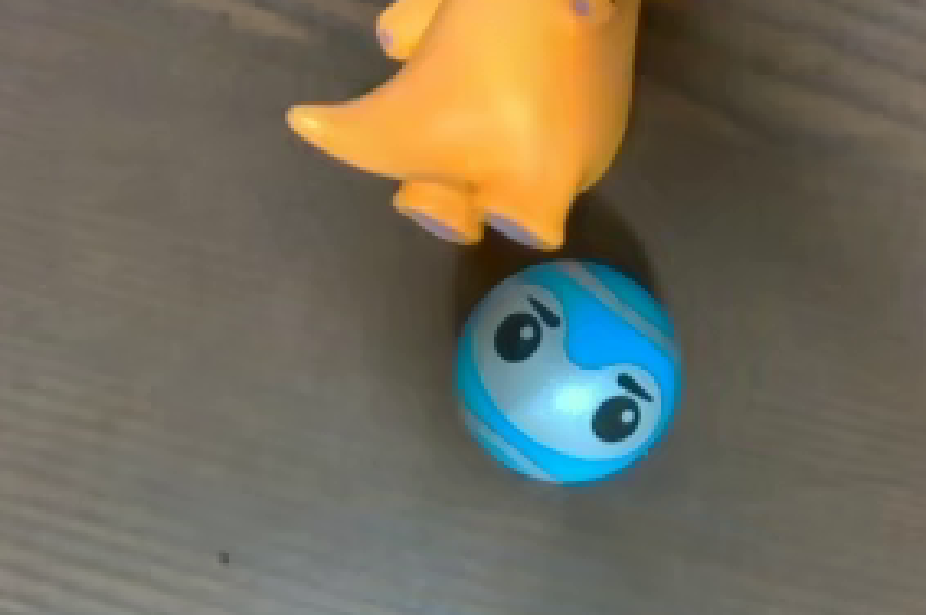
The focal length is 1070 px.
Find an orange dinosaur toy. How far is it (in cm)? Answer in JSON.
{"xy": [492, 125], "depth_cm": 26.1}
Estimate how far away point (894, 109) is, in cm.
33.0
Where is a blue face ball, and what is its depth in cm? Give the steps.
Position in the image: (564, 368)
Opposite edges: (456, 372), (678, 372)
Span in pixels = 678 - 456 = 222 px
Actual span ~ 5.5 cm
Distance = focal length * actual span / span in pixels = 1070 * 5.5 / 222 = 26.5 cm
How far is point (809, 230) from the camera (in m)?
0.324
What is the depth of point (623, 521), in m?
0.313
